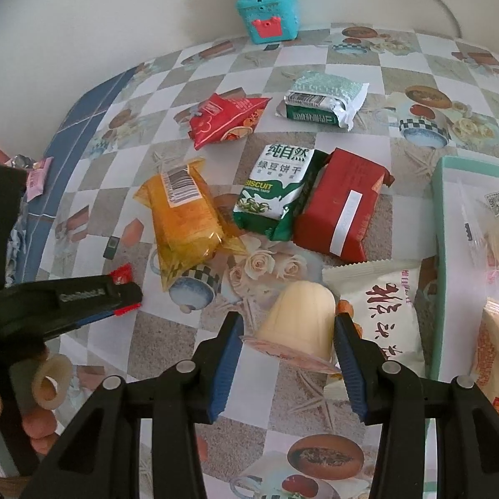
Prompt: So how long's the green-edged cracker pack at pixel x=274, y=194 in mm? No need to be exact. Leave out the unit.
Response: 72

